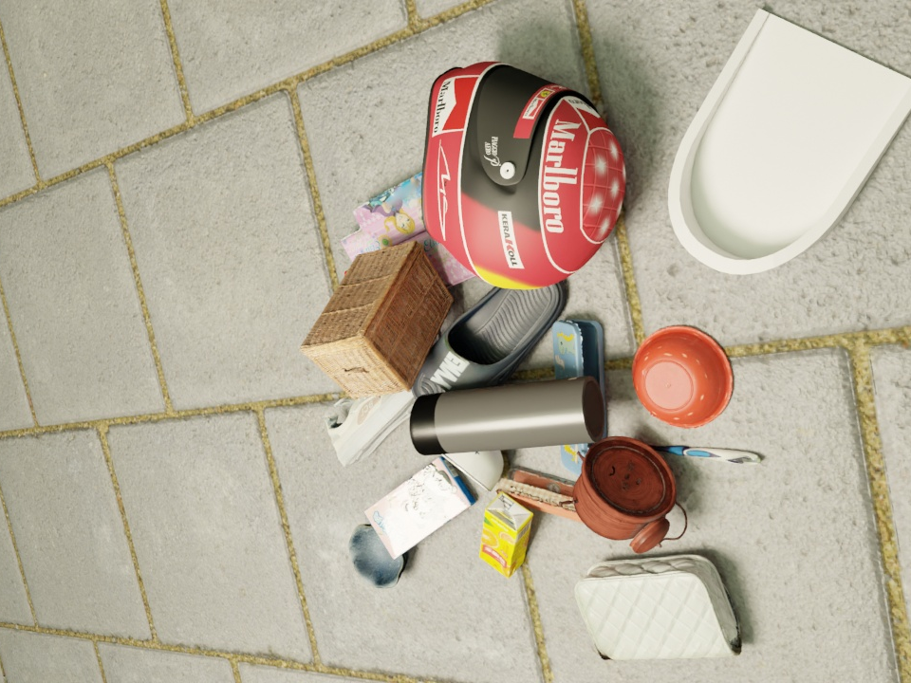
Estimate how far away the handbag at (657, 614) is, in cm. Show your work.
Opposite edges: (581, 616), (731, 603)
Physical size across the line of sight ≈ 19.5 cm
Size in pixels = √((731 - 581)² + (616 - 603)²) = 151 px
Focal length ≈ 870 px
Depth = focal length · physical size / size in pixels = 870 · 19.5 / 151 = 112.4 cm
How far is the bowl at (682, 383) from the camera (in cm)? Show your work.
Opposite edges: (683, 325), (683, 428)
Physical size across the line of sight ≈ 12.6 cm
Size in pixels = 428 - 325 = 103 px
Depth = focal length · physical size / size in pixels = 870 · 12.6 / 103 = 106.4 cm
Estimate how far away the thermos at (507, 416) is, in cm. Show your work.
Opposite edges: (409, 424), (605, 408)
Physical size across the line of sight ≈ 25.0 cm
Size in pixels = √((605 - 409)² + (424 - 408)²) = 197 px
Depth = focal length · physical size / size in pixels = 870 · 25.0 / 197 = 110.4 cm
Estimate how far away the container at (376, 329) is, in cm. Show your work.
Opposite edges: (422, 246), (338, 385)
Physical size across the line of sight ≈ 21.6 cm
Size in pixels = √((422 - 338)² + (385 - 246)²) = 162 px
Depth = focal length · physical size / size in pixels = 870 · 21.6 / 162 = 116.0 cm
